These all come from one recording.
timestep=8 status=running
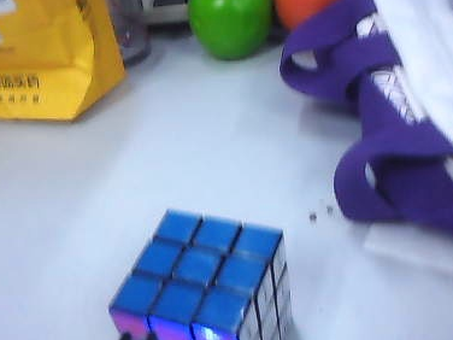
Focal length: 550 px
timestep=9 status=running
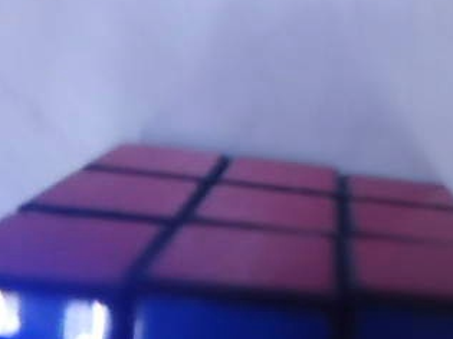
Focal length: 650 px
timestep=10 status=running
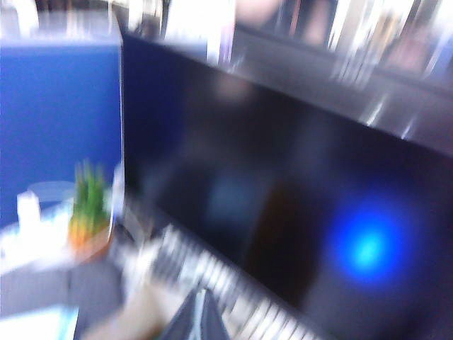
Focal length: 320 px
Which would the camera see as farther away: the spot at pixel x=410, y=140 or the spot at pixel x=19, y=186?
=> the spot at pixel x=19, y=186
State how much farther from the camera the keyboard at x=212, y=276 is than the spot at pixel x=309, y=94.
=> 36.2 cm
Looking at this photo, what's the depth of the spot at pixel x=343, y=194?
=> 40.2 cm
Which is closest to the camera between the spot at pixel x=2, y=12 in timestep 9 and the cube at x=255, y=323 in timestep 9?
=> the cube at x=255, y=323 in timestep 9
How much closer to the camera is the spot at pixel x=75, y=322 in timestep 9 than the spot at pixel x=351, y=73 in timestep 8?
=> 28.8 cm
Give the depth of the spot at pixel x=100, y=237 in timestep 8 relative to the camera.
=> 35.0 cm
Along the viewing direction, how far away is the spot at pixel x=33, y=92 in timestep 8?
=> 47.3 cm
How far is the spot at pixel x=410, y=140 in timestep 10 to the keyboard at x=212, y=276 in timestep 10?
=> 55.5 cm
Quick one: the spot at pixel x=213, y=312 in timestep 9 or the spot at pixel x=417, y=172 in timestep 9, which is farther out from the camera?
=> the spot at pixel x=417, y=172 in timestep 9
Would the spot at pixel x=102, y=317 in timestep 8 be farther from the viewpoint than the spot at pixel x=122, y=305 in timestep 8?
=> yep
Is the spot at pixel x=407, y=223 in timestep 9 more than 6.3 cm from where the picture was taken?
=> yep
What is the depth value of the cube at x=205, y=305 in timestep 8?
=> 21.9 cm
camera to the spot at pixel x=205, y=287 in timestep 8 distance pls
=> 22.5 cm
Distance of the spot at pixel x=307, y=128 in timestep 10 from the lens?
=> 40.0 cm
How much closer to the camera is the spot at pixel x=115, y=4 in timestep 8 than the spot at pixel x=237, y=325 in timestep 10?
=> 14.5 cm
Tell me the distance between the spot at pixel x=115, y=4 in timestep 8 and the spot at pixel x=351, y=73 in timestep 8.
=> 26.9 cm
